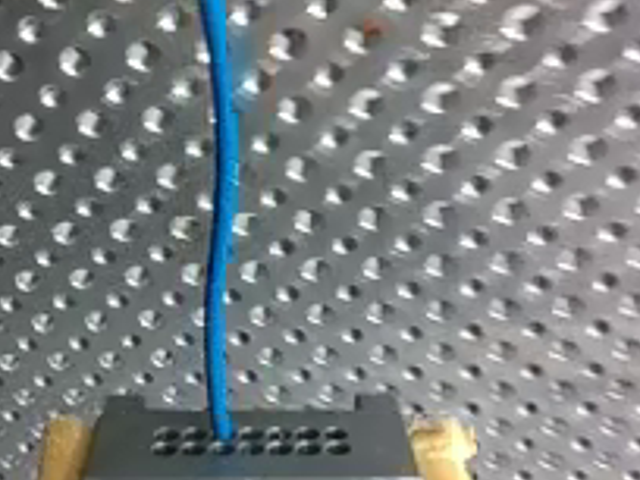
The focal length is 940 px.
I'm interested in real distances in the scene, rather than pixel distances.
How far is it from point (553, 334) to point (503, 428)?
0.05 m

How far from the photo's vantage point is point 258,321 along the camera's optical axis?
12.83 inches

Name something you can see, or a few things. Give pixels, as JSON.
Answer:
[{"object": "rigid connector", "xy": [249, 456]}, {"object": "blue cable", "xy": [224, 177]}]

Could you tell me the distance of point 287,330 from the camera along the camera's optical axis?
0.33 m

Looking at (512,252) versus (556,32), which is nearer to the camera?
(556,32)

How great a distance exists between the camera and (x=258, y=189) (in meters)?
0.29

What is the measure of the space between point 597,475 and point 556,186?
13.8cm

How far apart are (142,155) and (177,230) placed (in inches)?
1.17

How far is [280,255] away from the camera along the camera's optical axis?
12.00 inches

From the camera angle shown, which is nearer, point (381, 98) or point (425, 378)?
point (381, 98)

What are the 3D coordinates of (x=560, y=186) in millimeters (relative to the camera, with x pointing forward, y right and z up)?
(283, 69, 15)

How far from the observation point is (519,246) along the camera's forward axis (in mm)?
297

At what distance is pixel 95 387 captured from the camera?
13.87 inches

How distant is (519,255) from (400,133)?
0.06 metres

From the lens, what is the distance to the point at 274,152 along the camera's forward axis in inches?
11.06

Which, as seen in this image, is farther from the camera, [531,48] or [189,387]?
[189,387]

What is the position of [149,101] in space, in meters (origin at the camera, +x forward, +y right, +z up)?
(0.272, -0.049, 0.040)

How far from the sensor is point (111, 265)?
312mm
